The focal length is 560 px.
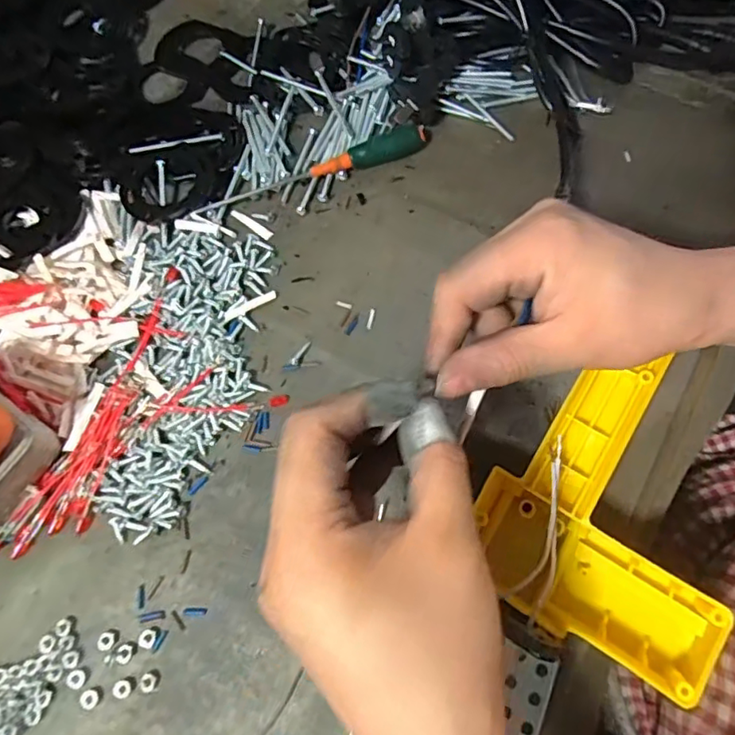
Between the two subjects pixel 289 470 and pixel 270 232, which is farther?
pixel 270 232

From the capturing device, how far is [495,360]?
0.201 meters

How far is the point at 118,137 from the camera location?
398mm

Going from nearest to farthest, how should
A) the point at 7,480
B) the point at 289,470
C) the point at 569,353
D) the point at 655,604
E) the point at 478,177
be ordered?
the point at 289,470 < the point at 569,353 < the point at 655,604 < the point at 7,480 < the point at 478,177

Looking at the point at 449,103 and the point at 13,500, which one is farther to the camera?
the point at 449,103

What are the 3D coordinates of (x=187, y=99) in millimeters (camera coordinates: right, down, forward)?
(-131, -199, 414)

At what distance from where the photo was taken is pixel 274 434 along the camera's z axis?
0.316m

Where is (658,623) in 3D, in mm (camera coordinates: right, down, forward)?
(135, 117, 256)

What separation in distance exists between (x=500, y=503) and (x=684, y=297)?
134mm

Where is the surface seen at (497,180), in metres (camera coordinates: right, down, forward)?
(0.085, -0.121, 0.341)

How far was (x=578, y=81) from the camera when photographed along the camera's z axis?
0.350 metres

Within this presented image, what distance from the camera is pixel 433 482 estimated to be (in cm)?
18.4

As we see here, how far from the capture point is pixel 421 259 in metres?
0.330

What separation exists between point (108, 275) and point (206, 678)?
0.750ft

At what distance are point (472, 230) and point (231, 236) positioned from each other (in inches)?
5.97

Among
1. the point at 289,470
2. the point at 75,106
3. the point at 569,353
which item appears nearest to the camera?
the point at 289,470

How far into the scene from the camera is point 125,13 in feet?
1.505

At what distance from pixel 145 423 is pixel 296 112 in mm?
229

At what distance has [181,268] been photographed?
0.356 m

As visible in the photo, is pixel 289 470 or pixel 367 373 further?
pixel 367 373

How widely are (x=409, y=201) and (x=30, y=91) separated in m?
0.284

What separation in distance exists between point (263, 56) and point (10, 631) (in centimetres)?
38.5

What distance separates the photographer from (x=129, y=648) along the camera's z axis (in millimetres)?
296
